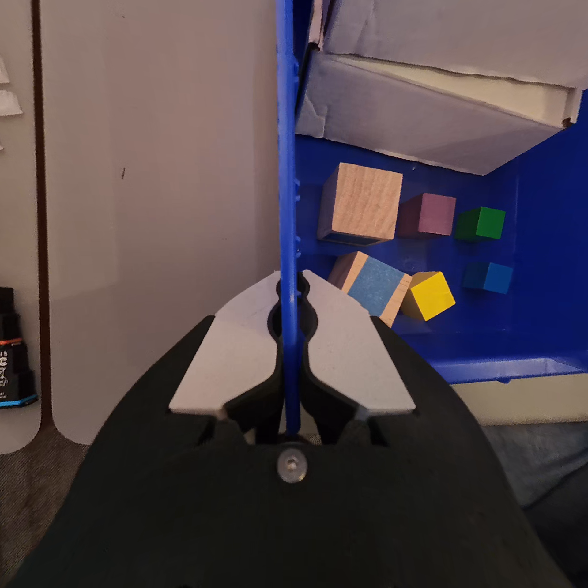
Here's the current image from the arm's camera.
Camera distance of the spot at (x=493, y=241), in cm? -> 19.7
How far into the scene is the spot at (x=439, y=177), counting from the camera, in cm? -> 18.6
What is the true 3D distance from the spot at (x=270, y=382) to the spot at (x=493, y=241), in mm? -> 219
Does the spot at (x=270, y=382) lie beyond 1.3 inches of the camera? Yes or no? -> Yes.
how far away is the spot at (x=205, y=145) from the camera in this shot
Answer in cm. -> 16.7
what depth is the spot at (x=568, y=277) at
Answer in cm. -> 16.8
